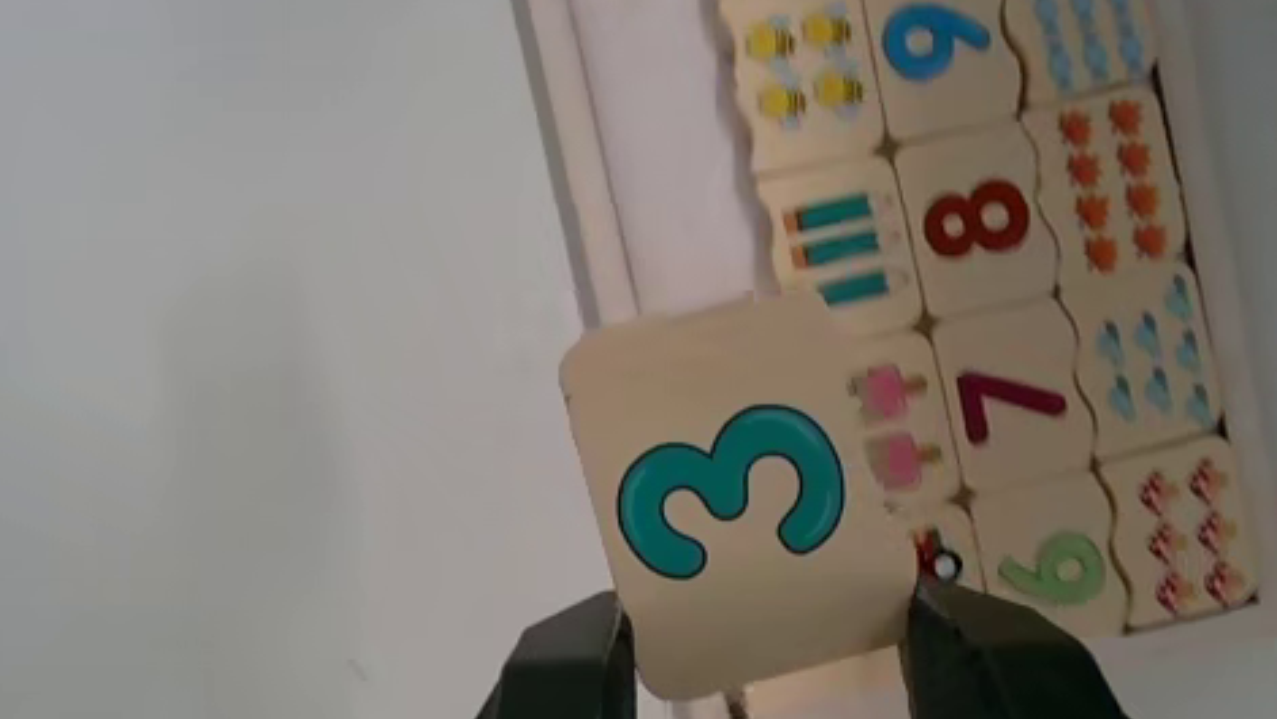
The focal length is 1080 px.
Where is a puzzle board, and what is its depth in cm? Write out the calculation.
Position in the image: (1056, 175)
Edge pixels: (586, 297), (1217, 188)
Span in pixels = √((1217 - 586)² + (297 - 188)²) = 640 px
Physical span ≈ 13.2 cm
Distance from the camera = focal length × physical span / span in pixels = 1080 × 13.2 / 640 = 22.3 cm
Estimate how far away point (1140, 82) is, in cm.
21.8
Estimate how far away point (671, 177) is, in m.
0.22
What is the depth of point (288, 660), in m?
0.23
